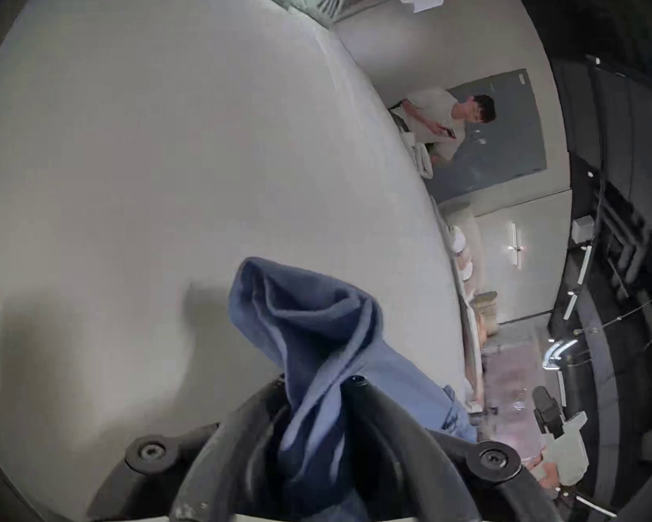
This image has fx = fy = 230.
farther from camera (the surface at x=263, y=124 vs the surface at x=349, y=118)	the surface at x=349, y=118
the surface at x=422, y=226 depth (from camera)	81 centimetres
deeper of the surface at x=271, y=206 and the surface at x=370, y=166	the surface at x=370, y=166
line length the surface at x=190, y=420 to the surface at x=263, y=124	26 centimetres
viewer distance to the surface at x=190, y=420	9 centimetres
